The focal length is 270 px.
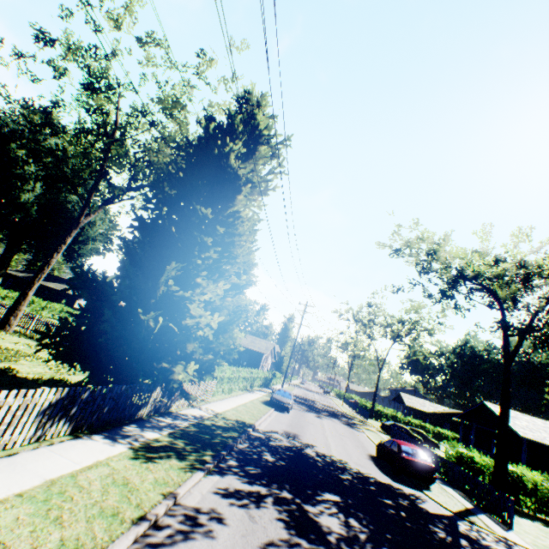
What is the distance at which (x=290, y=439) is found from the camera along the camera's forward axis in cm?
1512

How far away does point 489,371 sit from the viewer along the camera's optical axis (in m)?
77.9

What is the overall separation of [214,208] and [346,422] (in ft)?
96.6

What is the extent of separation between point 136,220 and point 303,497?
12079mm

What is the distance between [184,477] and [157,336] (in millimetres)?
4372

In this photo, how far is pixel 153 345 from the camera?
9.55 metres

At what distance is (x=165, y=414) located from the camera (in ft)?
38.3

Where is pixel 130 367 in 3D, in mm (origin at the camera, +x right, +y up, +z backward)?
(-5116, -3314, -9773)

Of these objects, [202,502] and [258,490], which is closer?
[202,502]

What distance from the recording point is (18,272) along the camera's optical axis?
48031 millimetres

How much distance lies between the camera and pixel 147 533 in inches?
196

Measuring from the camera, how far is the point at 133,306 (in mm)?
9609

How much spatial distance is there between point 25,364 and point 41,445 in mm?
8345

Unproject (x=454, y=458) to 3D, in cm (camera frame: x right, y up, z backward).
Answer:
(1215, -1244, -1856)

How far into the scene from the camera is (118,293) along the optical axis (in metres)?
8.95

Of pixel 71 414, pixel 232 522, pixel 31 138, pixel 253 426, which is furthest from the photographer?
pixel 31 138

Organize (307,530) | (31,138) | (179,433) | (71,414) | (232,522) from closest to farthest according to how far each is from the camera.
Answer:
1. (232,522)
2. (307,530)
3. (71,414)
4. (179,433)
5. (31,138)

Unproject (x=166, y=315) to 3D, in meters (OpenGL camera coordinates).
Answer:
(-3.93, -1.49, -10.02)

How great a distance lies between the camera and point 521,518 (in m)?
15.2

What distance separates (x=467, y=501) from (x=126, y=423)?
1745 cm

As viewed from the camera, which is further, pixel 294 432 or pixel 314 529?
pixel 294 432

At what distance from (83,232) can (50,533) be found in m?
41.1

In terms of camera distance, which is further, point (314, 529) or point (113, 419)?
point (113, 419)
